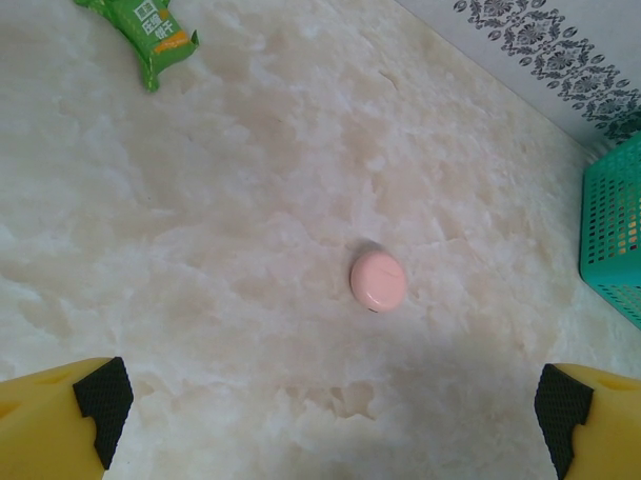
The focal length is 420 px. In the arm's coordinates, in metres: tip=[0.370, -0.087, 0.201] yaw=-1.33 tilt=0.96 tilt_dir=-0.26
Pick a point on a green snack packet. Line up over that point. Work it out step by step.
Green snack packet: pixel (138, 18)
Going straight down, the gripper lands at: (150, 379)
Error right in the image ≈ -0.046 m
Error up in the image ≈ 0.225 m
Image right, in the arm's axes = (cos(yaw), sin(yaw)) = (cos(-1.33), sin(-1.33)) = (0.238, -0.971)
Image up, in the arm's axes = (-sin(yaw), cos(yaw)) = (0.971, 0.238)
Move = error right × image right + error up × image up = -0.046 × (0.238, -0.971) + 0.225 × (0.971, 0.238) = (0.208, 0.098) m
New position = tip + move = (0.370, -0.087) + (0.208, 0.098) = (0.578, 0.011) m
Distance to move = √(0.208² + 0.098²) = 0.230 m
Lined up before moving (within 0.02 m)? 0.230 ≥ 0.02, so no
